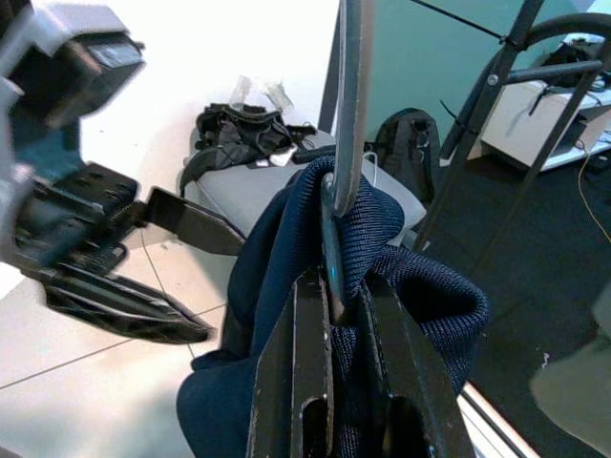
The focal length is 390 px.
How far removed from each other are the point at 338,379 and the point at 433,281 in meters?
0.039

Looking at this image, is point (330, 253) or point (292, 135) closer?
point (330, 253)

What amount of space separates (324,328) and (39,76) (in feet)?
0.492

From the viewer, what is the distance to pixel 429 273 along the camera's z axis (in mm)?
100

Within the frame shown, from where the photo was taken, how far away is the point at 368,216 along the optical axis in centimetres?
9.5

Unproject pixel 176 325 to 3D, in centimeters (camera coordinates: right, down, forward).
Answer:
(-5.5, 4.3, 16.0)

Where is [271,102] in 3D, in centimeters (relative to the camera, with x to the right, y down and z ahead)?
(-9.4, -32.8, 104.5)

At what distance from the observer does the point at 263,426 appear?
62 mm

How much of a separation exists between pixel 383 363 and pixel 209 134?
1044mm

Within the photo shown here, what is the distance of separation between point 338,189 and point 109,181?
0.163m

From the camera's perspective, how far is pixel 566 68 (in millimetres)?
594

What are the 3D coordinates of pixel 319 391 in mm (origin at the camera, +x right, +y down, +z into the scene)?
(2, 28, 64)

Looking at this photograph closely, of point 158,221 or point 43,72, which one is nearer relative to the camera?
point 43,72

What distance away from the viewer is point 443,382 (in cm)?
6.8

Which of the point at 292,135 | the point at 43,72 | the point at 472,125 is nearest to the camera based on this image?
the point at 43,72

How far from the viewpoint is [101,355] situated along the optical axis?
0.961m

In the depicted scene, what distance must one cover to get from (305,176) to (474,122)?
472 mm

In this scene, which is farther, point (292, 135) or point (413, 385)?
point (292, 135)

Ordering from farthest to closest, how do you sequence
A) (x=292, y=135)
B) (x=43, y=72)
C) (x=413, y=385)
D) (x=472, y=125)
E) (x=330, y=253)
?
1. (x=292, y=135)
2. (x=472, y=125)
3. (x=43, y=72)
4. (x=330, y=253)
5. (x=413, y=385)

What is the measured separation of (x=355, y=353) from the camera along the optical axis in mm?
78

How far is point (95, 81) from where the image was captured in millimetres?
152

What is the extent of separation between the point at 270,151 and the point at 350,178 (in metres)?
0.994

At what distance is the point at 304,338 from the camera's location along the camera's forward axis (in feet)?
0.241
